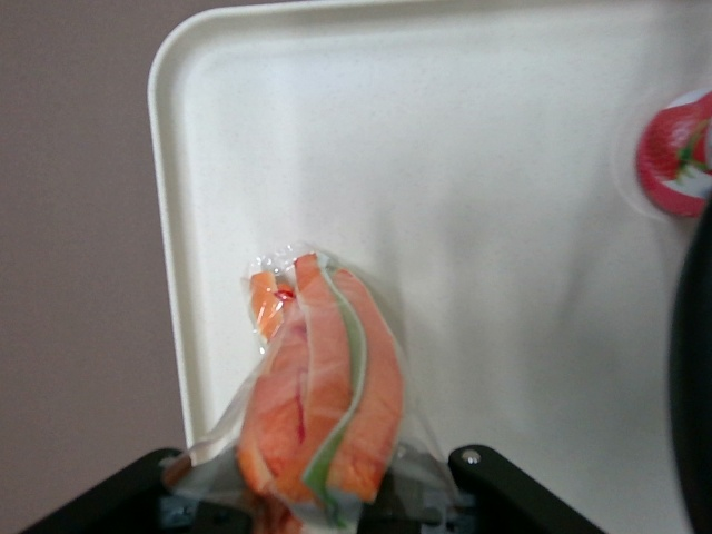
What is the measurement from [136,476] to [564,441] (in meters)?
0.18

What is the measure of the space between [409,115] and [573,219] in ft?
0.27

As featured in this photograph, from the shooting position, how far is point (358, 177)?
186 mm

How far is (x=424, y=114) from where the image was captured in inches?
7.14

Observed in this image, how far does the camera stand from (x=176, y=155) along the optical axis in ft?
0.61

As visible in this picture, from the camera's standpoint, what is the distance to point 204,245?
0.19 metres

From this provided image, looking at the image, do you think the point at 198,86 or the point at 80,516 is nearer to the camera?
the point at 80,516

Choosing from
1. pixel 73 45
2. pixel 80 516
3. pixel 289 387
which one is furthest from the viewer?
pixel 73 45

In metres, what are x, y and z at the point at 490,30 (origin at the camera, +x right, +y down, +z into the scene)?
(0.053, -0.098, 0.176)

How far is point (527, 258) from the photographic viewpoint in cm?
18.7

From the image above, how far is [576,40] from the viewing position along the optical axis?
17.4cm

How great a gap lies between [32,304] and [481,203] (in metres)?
0.21

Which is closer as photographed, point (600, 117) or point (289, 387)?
point (289, 387)

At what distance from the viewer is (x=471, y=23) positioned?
176 millimetres

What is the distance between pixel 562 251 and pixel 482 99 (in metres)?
0.07

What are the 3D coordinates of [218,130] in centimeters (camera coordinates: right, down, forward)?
(-6.2, -6.0, 18.6)

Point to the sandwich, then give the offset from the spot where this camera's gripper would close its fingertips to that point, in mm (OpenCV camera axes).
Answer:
(322, 402), offset (0, -19, -46)

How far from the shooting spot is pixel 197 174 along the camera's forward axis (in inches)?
7.44
